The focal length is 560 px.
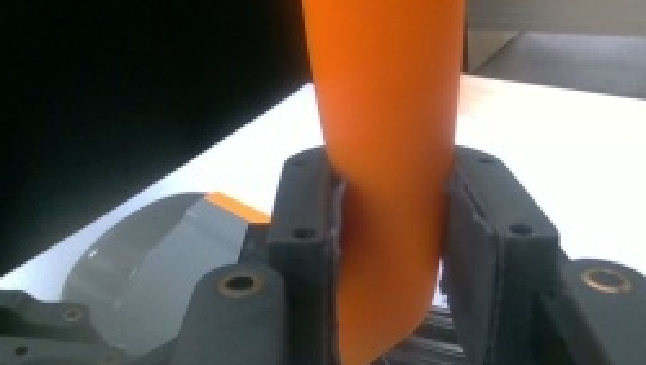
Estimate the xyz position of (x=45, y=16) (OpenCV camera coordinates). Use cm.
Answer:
(-41.8, -25.0, 84.3)

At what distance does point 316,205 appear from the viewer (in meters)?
0.083

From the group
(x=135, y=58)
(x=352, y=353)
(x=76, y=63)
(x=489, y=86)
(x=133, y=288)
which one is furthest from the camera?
(x=135, y=58)

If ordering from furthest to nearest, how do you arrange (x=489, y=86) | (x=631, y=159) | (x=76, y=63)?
(x=76, y=63)
(x=489, y=86)
(x=631, y=159)

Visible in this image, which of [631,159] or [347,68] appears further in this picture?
[631,159]

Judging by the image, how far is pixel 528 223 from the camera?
76 mm

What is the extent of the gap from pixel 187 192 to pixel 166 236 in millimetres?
43

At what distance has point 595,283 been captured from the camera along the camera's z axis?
6.8cm

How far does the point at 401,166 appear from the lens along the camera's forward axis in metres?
0.088

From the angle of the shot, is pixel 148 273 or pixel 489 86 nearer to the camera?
pixel 148 273

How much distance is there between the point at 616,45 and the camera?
5.972 ft

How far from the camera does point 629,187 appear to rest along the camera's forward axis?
34.3 cm

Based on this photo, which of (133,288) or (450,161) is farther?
(133,288)

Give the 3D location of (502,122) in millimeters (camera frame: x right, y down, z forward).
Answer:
(144, -48, 446)

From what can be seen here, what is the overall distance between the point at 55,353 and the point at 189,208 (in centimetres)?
30.0

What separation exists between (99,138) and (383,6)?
941 mm

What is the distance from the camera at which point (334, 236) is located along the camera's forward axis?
0.077m

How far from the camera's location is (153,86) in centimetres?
98.2

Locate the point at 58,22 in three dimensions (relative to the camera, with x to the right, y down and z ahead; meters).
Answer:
(-0.404, -0.246, 0.856)

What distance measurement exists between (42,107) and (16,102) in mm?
37

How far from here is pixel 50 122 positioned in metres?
0.881

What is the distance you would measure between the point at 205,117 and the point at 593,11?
3.485 ft

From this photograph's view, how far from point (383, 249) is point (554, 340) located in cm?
3.3
